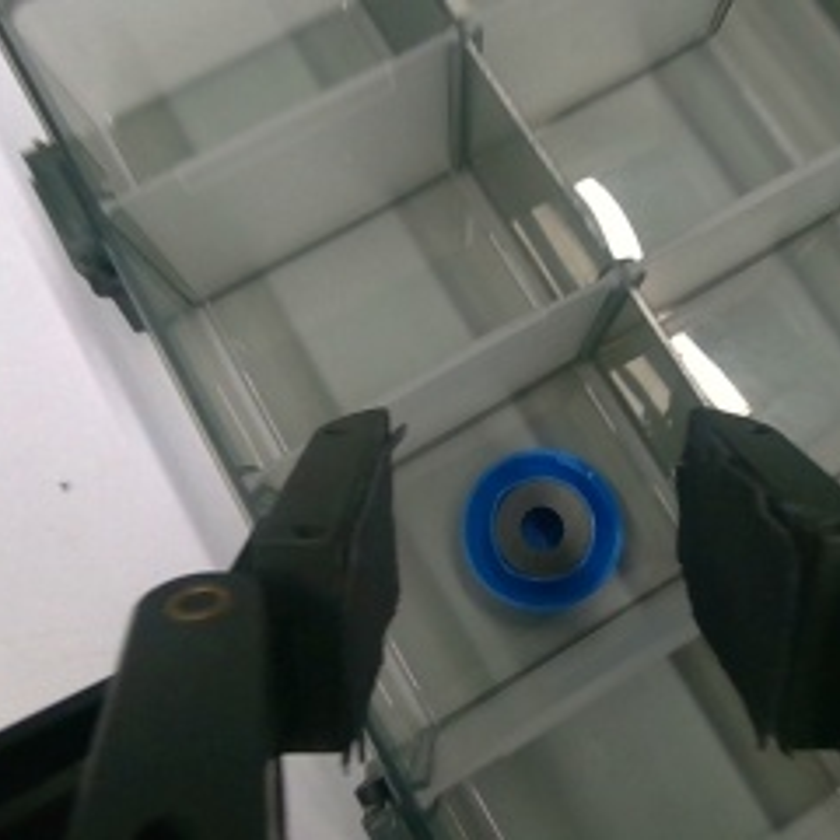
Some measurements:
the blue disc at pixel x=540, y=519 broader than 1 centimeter Yes.
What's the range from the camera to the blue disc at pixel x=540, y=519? 142 millimeters.
